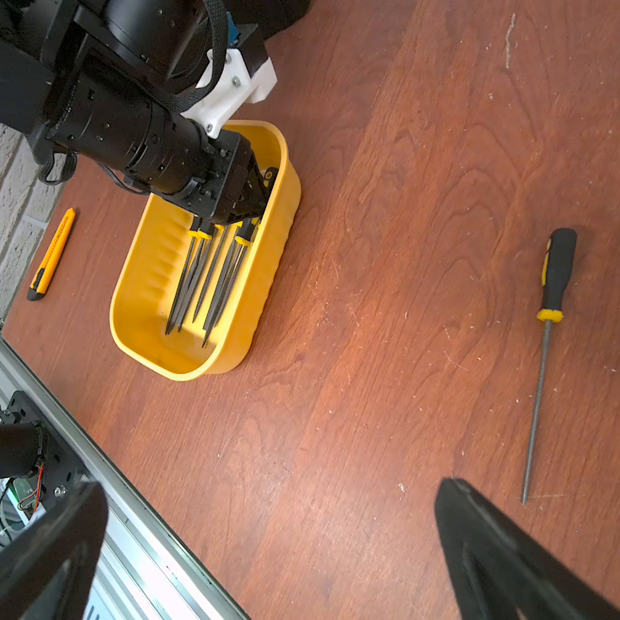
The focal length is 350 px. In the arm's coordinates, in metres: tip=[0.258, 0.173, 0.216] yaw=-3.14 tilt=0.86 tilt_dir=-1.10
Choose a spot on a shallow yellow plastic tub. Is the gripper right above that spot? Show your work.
Shallow yellow plastic tub: pixel (167, 233)
Spot straight below the gripper: (396, 445)
Offset right in the picture ≈ -0.240 m
Offset up in the picture ≈ 0.211 m
Picture right, in the arm's axes = (cos(yaw), sin(yaw)) = (cos(-3.14), sin(-3.14)) = (-1.000, -0.002)
Picture up, in the arm's axes = (-sin(yaw), cos(yaw)) = (0.002, -1.000)
Move = offset right · picture right + offset up · picture up = -0.240 · (-1.000, -0.002) + 0.211 · (0.002, -1.000) = (0.240, -0.211) m
New position = tip + move = (0.258, 0.173) + (0.240, -0.211) = (0.498, -0.038) m
Distance to move = √(0.240² + (-0.211)²) = 0.320 m
Lined up (within 0.02 m)? 0.320 ≥ 0.02, so no
